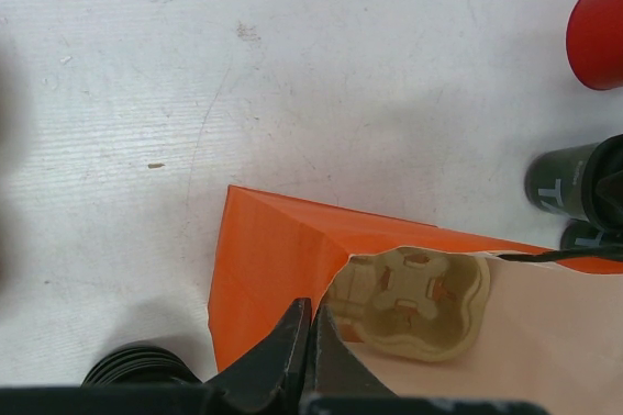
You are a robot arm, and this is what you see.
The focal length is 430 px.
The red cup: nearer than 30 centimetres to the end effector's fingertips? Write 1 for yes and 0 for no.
0
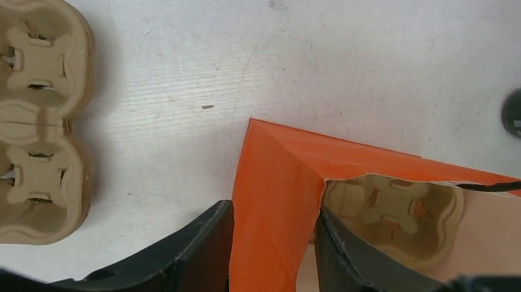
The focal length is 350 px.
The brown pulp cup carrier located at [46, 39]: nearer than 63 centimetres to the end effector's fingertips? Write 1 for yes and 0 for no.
1
